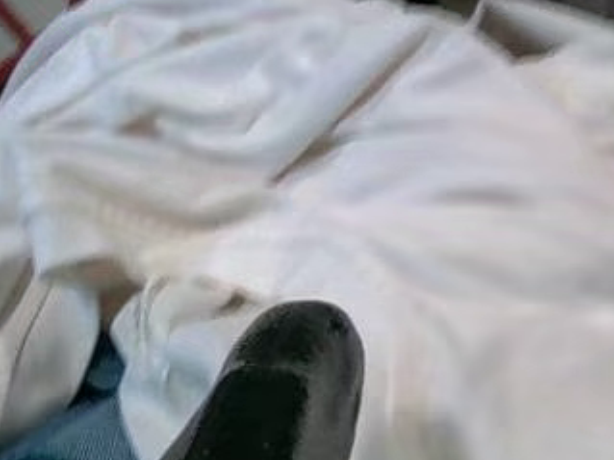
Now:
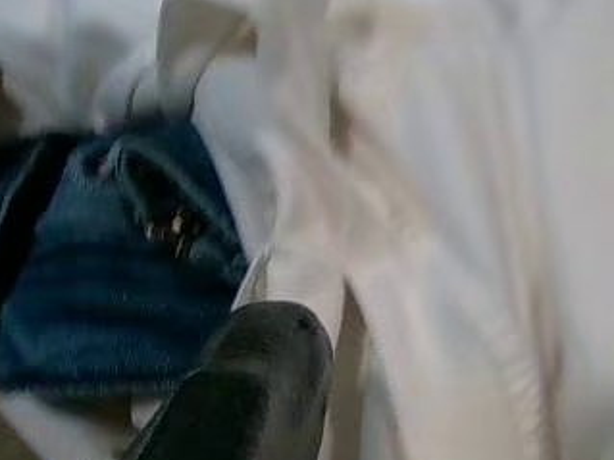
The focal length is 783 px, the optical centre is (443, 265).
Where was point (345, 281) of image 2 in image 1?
out of view
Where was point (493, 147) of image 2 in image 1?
out of view
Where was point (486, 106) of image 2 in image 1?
hidden
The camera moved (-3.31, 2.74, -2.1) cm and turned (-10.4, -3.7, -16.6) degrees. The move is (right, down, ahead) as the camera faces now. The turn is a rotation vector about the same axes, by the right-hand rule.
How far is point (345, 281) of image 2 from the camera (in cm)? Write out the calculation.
Match in image 1: out of view, so can't triangulate
Estimated depth ~ 14.6 cm
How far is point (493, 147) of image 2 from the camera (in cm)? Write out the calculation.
Match in image 1: out of view, so can't triangulate
Estimated depth ~ 16.1 cm
